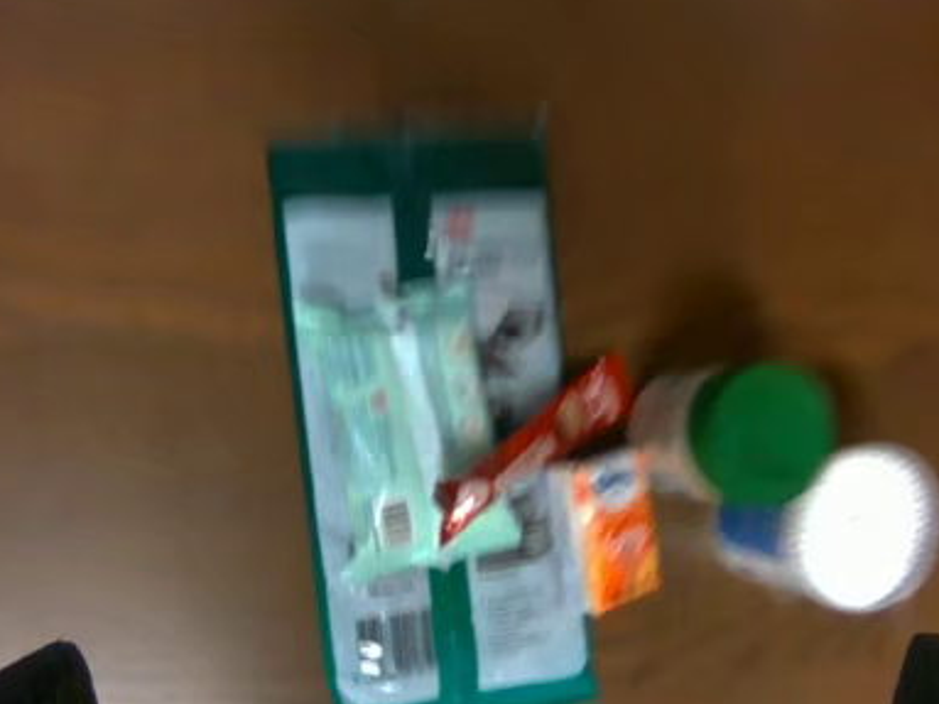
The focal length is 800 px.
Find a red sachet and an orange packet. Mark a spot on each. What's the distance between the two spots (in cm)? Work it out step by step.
Red sachet: pixel (589, 410), depth ~ 40.9 cm
Orange packet: pixel (599, 484), depth ~ 38.3 cm
Difference across the image ~ 3.6 cm
Depth difference = 40.9 - 38.3 = 2.6 cm
Distance = sqrt(difference across the image**2 + depth difference**2) = sqrt(3.6**2 + 2.6**2) = 4.4 cm
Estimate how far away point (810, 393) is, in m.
0.365
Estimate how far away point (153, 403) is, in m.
0.365
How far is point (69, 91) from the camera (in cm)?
35.5
